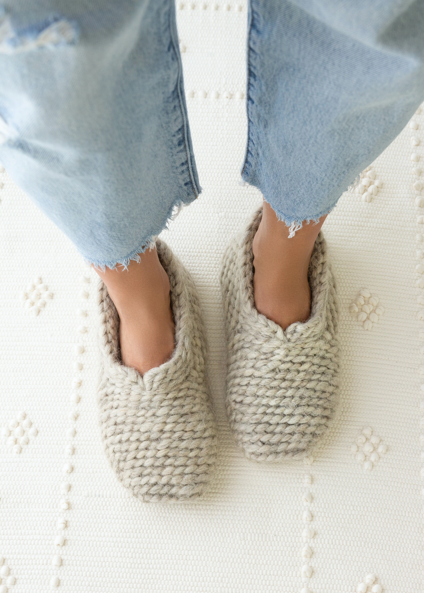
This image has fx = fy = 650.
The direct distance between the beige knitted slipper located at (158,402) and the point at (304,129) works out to twenty-seven centimetres.
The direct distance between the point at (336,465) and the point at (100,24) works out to forty-five centimetres.
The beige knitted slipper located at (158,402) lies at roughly fifty-seven centimetres from the camera.
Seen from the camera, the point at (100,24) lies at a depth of thirty-five centimetres.
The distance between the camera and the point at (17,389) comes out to sixty-five centimetres.
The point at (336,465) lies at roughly sixty-two centimetres from the camera.
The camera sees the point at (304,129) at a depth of forty-two centimetres.
